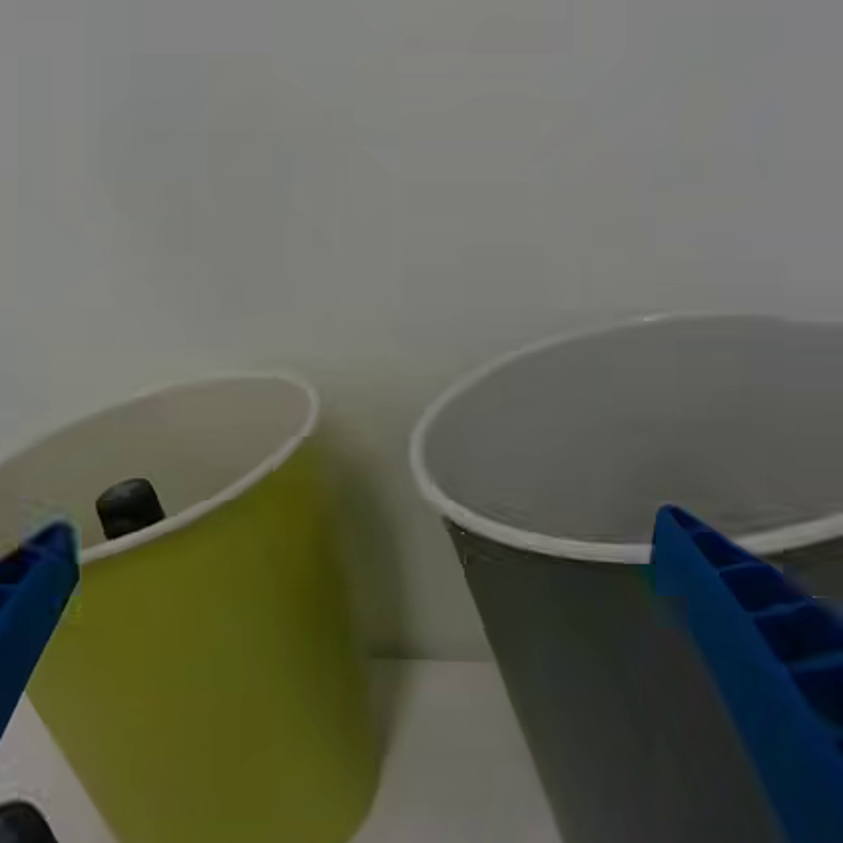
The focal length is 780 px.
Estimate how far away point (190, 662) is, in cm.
34.3
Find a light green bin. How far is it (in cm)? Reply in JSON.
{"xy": [220, 670], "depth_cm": 35.0}
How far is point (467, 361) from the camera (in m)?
0.444
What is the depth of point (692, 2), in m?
0.344
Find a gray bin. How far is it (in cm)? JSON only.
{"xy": [626, 706], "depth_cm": 25.7}
